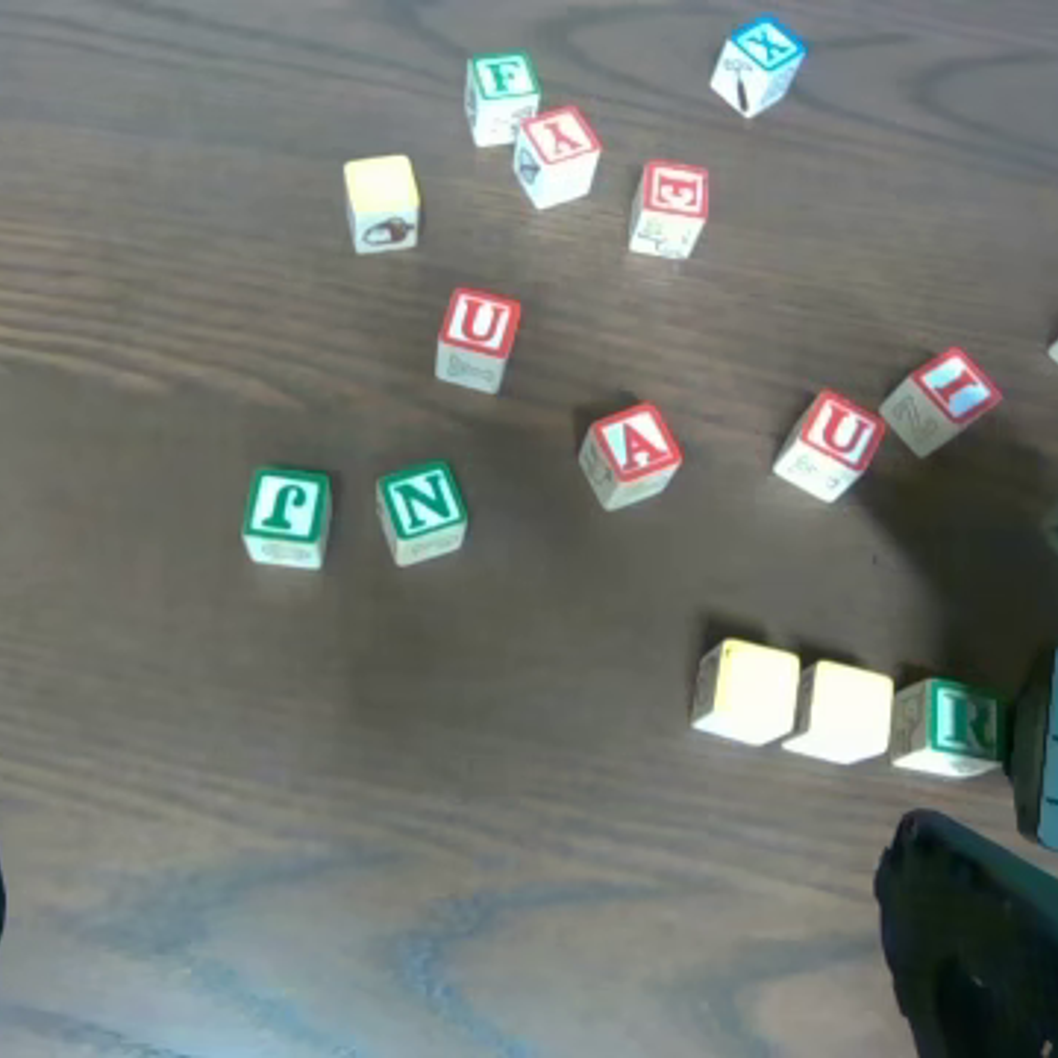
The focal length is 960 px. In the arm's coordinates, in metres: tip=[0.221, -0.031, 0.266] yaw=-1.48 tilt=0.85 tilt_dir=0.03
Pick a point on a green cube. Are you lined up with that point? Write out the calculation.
Green cube: at (944, 721)
Where the gripper would land if lowered vertically: (377, 910)
Error right in the image ≈ 0.210 m
Error up in the image ≈ 0.066 m
Image right, in the arm's axes = (cos(yaw), sin(yaw)) = (cos(-1.48), sin(-1.48)) = (0.091, -0.996)
Image up, in the arm's axes = (-sin(yaw), cos(yaw)) = (0.996, 0.091)
Move = error right × image right + error up × image up = 0.210 × (0.091, -0.996) + 0.066 × (0.996, 0.091) = (0.085, -0.203) m
New position = tip + move = (0.221, -0.031) + (0.085, -0.203) = (0.306, -0.234) m
Length of the move = √(0.085² + (-0.203)²) = 0.220 m
Lined up (within 0.02 m)? 0.220 ≥ 0.02, so no
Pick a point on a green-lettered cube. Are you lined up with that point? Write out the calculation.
Green-lettered cube: at (286, 515)
Where the gripper would land if lowered vertically: (377, 910)
Error right in the image ≈ -0.039 m
Error up in the image ≈ 0.142 m
Image right, in the arm's axes = (cos(yaw), sin(yaw)) = (cos(-1.48), sin(-1.48)) = (0.091, -0.996)
Image up, in the arm's axes = (-sin(yaw), cos(yaw)) = (0.996, 0.091)
Move = error right × image right + error up × image up = -0.039 × (0.091, -0.996) + 0.142 × (0.996, 0.091) = (0.138, 0.052) m
New position = tip + move = (0.221, -0.031) + (0.138, 0.052) = (0.359, 0.021) m
Length of the move = √(0.138² + 0.052²) = 0.147 m
Lined up (within 0.02 m)? 0.147 ≥ 0.02, so no
